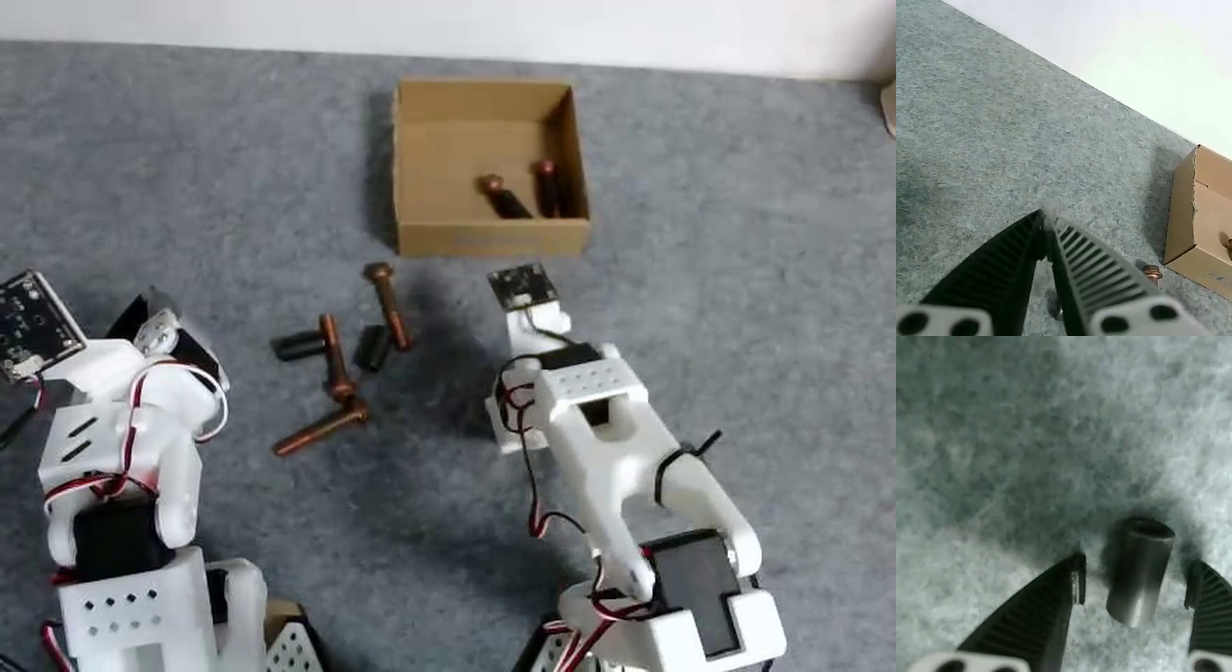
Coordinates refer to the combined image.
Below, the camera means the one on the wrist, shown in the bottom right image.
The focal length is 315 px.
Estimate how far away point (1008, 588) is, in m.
0.121
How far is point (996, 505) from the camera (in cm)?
10.9
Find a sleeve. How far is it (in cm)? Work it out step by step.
Pixel: (1139, 570)
Edges: (1125, 623), (1151, 519)
Apparent size = √((1151 − 1125)² + (623 − 519)²) = 107 px
Real size ≈ 3.6 cm
Depth = focal length × real size ÷ apparent size = 315 × 3.6 ÷ 107 = 10.6 cm
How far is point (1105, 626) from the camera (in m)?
0.125
